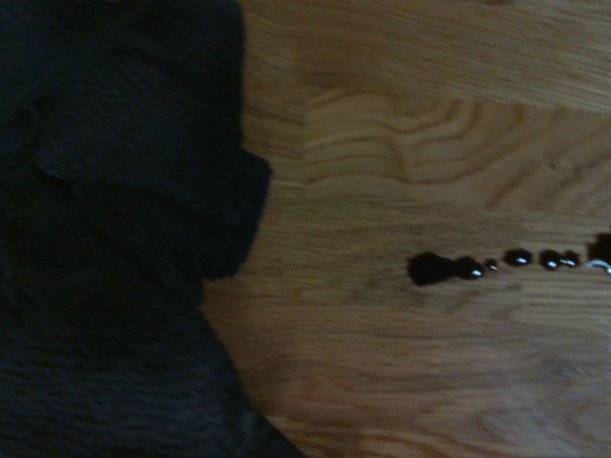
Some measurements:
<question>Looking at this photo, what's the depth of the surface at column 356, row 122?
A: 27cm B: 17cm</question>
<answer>A</answer>
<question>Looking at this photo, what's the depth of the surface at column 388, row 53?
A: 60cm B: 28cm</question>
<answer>B</answer>
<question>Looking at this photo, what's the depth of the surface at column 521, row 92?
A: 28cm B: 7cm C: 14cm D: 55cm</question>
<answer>A</answer>
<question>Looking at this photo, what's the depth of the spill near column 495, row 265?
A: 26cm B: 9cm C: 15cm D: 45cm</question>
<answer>A</answer>
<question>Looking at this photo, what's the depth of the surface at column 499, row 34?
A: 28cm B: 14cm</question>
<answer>A</answer>
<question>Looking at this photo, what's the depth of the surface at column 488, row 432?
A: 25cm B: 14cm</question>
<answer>A</answer>
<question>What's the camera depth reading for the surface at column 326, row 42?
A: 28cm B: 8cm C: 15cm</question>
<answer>A</answer>
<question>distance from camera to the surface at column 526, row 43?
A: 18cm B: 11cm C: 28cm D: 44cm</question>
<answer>C</answer>
